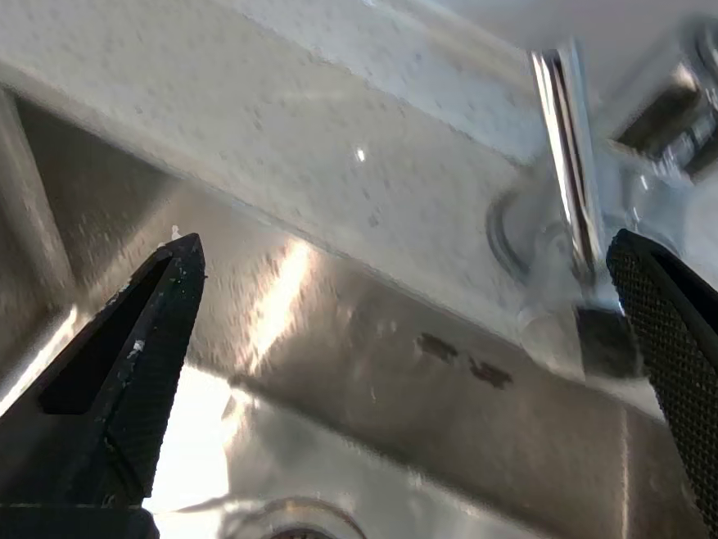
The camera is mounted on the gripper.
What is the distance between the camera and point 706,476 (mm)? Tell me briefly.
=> From the viewpoint of this photo, point 706,476 is 82 mm away.
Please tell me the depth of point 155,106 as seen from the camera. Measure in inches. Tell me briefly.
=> Point 155,106 sits 8.9 in from the camera.
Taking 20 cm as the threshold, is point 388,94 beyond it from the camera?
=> Yes.
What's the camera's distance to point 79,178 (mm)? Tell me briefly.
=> The distance from the camera to point 79,178 is 256 mm.
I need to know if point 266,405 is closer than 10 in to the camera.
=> No.
